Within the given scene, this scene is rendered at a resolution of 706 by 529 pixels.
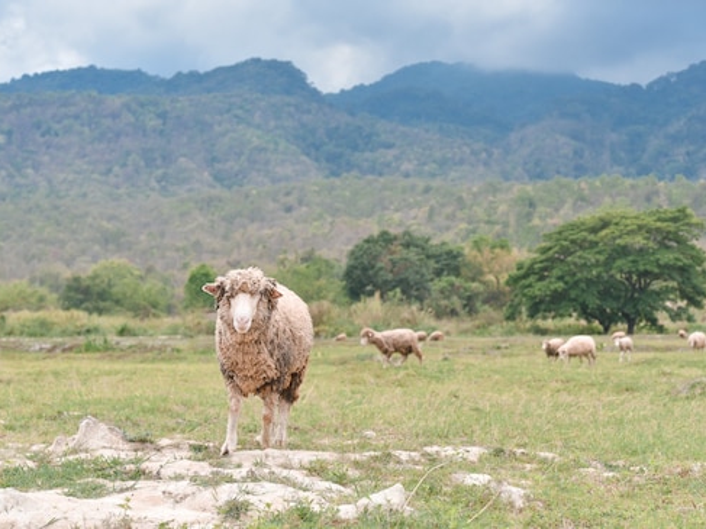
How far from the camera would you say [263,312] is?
33.3ft

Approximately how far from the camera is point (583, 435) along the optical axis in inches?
478

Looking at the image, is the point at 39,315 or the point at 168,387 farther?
the point at 39,315

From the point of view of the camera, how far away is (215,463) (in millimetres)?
8879

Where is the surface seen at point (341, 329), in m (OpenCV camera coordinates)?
(-0.50, 2.85, 38.70)

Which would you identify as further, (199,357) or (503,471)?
(199,357)

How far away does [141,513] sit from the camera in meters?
6.58

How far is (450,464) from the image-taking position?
9252mm

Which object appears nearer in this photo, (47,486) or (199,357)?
(47,486)

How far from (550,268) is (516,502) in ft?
116

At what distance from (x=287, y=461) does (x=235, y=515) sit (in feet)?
7.53

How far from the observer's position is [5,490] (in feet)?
22.2

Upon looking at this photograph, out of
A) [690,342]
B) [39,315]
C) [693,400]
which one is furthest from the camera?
[39,315]

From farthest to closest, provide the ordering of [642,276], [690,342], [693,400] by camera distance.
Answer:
1. [642,276]
2. [690,342]
3. [693,400]

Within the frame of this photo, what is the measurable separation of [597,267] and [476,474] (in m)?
33.0

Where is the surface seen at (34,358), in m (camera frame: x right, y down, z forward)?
(-10.43, 3.09, 29.31)

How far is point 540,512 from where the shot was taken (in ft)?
24.8

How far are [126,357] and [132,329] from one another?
44.5 feet

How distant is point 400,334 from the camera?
2448 centimetres

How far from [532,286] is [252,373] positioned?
105 feet

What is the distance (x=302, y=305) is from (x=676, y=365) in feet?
46.2

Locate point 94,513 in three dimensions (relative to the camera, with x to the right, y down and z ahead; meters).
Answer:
(-1.88, 1.82, 6.52)

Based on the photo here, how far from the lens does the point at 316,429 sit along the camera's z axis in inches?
505
